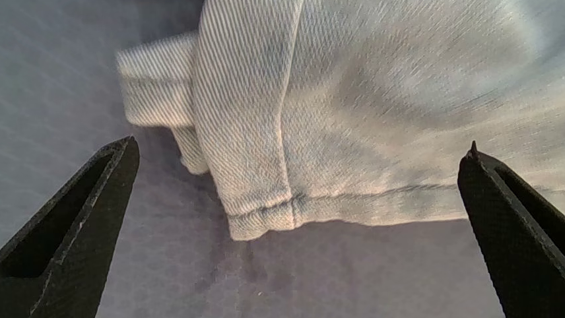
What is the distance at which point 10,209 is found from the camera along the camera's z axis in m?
0.145

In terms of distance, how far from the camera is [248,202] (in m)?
0.177

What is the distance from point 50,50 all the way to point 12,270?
0.095 meters

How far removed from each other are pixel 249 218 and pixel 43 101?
0.089m

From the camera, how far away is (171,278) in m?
0.179

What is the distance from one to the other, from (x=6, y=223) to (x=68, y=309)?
0.284 feet

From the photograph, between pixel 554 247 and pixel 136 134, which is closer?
pixel 554 247

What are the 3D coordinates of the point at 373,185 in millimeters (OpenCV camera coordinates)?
(41, 12, 198)

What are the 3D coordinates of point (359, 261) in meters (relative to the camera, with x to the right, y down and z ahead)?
(0.040, 0.054, 0.225)

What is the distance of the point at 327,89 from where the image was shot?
16.8 centimetres

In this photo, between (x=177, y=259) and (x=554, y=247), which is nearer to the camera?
(x=554, y=247)

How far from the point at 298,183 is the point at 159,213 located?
0.058m

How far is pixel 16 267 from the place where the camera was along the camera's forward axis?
0.249ft

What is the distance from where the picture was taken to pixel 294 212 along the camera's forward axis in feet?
0.605

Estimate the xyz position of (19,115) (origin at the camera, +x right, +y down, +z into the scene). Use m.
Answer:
(-0.089, -0.015, 0.142)

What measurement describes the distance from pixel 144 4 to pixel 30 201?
82 mm

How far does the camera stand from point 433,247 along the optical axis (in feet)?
0.815

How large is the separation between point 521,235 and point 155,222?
0.129 meters

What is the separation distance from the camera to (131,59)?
0.148m

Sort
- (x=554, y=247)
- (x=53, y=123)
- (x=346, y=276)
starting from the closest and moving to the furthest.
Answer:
(x=554, y=247)
(x=53, y=123)
(x=346, y=276)

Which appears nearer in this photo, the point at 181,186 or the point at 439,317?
the point at 181,186

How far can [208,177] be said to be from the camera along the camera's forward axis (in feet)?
0.586

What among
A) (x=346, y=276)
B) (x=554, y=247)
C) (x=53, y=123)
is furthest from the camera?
(x=346, y=276)
